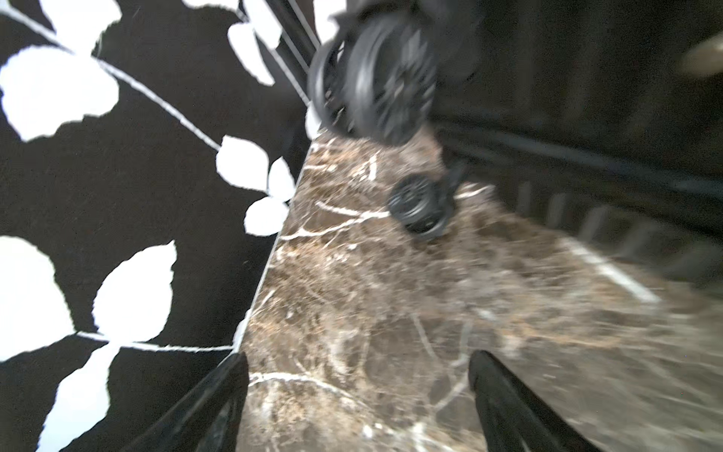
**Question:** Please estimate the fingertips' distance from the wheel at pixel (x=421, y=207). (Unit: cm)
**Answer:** 15.6 cm away.

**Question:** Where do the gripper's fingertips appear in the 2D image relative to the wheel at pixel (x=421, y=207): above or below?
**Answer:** The gripper's fingertips appear below the wheel at pixel (x=421, y=207) in the 2D image.

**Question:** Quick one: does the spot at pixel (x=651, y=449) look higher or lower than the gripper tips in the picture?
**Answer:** The spot at pixel (x=651, y=449) is lower in the picture.

